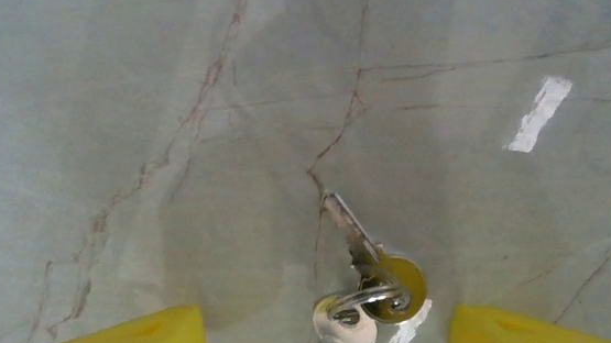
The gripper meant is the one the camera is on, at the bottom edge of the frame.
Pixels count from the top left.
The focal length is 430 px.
How do I reposition the tool tip sideways and up or down so it's aimed at the small metal key at pixel x=349, y=338?
5 mm to the right and 2 mm down.

Camera distance of the small metal key at pixel x=349, y=338?
(1) 92 mm (2) 58 mm
1

